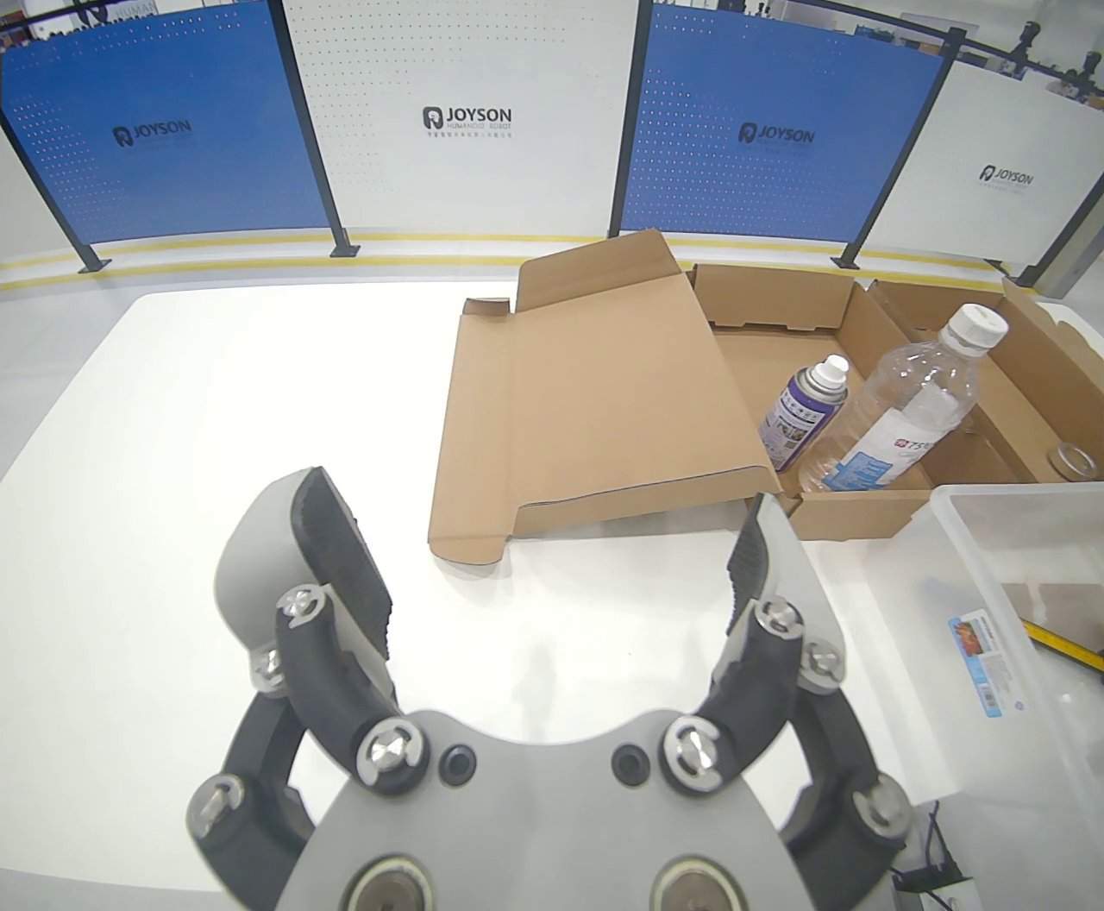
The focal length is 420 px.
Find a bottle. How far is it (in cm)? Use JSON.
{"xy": [918, 393], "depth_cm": 27.2}
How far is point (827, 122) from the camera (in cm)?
177.8
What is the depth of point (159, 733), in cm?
24.4
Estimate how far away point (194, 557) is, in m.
0.315
